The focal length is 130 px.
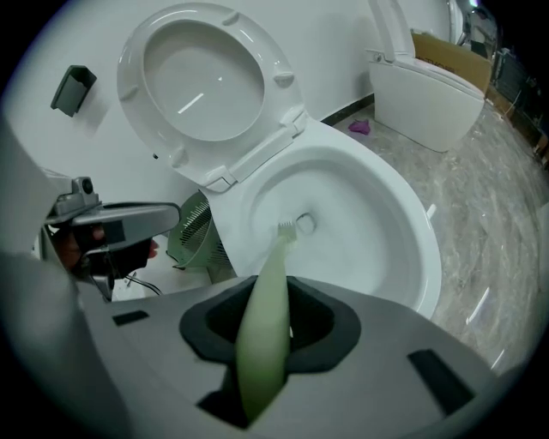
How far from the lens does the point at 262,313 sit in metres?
0.066

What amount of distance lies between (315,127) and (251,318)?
0.397 m

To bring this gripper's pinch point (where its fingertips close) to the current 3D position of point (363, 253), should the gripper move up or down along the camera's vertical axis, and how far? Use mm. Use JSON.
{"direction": "down", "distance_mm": 38}

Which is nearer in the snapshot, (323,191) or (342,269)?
(342,269)

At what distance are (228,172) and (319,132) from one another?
0.811ft

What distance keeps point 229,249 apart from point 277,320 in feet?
0.686

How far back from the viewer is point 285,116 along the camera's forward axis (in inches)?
10.73

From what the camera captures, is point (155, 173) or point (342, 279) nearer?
point (342, 279)

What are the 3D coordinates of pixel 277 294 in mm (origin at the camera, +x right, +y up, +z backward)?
(2, -51, -76)

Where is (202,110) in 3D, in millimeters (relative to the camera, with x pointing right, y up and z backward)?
(-161, 238, -221)

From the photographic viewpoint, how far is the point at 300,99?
247 millimetres

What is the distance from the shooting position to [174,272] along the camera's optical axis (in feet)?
1.522

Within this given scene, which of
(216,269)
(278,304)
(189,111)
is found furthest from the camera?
(216,269)

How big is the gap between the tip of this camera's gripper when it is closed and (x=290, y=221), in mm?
247

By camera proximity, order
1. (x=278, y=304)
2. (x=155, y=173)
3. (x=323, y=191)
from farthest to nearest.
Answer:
(x=155, y=173) > (x=323, y=191) > (x=278, y=304)

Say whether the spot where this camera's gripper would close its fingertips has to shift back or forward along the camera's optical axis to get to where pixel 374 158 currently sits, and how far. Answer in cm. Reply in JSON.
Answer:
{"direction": "forward", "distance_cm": 9.4}

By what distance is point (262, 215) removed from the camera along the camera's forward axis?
1.255 feet

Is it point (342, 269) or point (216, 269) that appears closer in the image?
point (342, 269)

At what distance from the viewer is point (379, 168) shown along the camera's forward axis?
0.190m

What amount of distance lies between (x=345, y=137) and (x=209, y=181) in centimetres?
33.1

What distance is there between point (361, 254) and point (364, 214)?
0.097 metres

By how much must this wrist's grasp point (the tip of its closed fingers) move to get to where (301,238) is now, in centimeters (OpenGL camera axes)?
(10.6, -2.9, -35.0)

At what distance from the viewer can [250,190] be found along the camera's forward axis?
12.22 inches

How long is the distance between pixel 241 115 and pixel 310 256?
0.434 metres

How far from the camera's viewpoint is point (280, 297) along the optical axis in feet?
0.247

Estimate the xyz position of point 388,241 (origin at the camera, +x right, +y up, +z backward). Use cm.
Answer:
(23.4, -5.2, -21.3)

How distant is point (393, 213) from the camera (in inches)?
7.13
